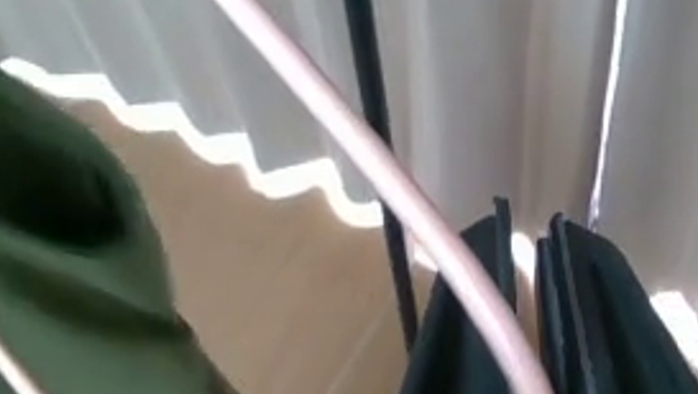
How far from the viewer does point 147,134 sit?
1.41 meters

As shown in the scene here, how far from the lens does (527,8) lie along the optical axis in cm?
85.2

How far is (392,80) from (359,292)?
0.36 meters

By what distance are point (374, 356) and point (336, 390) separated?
7.2 cm

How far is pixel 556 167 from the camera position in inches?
39.88

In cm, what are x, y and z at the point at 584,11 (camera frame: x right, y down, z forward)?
(23.4, -18.2, 82.2)

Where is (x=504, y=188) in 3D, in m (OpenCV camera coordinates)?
(0.210, -0.011, 1.106)

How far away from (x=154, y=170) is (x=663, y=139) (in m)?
0.85

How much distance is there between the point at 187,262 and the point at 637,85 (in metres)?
0.76

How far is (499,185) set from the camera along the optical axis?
43.39 inches

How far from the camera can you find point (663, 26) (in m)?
0.79

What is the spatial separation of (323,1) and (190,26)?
24.1 cm

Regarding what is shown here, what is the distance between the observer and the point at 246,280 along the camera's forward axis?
130.9 centimetres

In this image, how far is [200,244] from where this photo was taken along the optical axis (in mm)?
1365

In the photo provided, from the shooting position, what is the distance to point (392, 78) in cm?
103.3

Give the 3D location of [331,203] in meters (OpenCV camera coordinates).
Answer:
(-0.022, 0.013, 1.328)

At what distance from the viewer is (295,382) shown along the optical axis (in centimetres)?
119.2
